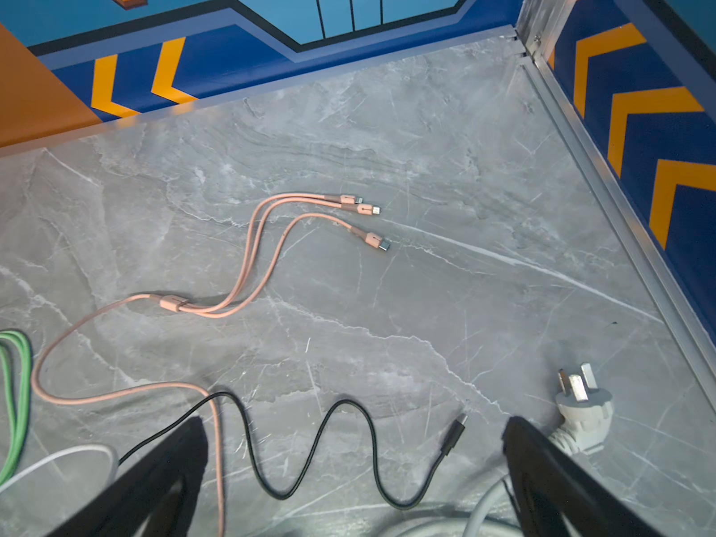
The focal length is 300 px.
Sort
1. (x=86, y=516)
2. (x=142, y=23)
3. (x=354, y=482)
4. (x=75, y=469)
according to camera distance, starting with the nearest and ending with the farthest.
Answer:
1. (x=86, y=516)
2. (x=354, y=482)
3. (x=75, y=469)
4. (x=142, y=23)

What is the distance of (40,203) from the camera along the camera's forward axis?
34.2 cm

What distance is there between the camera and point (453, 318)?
0.828 ft

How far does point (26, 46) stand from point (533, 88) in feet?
1.824

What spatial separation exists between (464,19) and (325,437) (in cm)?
47.0

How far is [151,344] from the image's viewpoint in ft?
0.889

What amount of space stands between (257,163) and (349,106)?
0.402 ft

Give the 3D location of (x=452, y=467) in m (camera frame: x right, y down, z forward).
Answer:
(0.067, 0.132, 0.217)

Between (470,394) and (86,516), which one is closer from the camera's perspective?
(86,516)

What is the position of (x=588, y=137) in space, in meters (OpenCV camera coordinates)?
(0.271, -0.144, 0.354)

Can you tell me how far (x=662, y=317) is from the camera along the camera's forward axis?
0.236 metres

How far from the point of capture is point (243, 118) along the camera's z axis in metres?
0.356

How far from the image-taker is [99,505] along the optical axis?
6.3cm

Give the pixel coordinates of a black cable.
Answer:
[452, 440]

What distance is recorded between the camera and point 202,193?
12.75 inches

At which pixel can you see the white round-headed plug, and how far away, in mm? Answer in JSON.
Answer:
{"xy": [582, 409], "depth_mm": 196}

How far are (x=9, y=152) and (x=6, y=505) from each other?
1.282 feet

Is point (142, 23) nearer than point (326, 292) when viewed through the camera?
No

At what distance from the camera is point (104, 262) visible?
12.04 inches
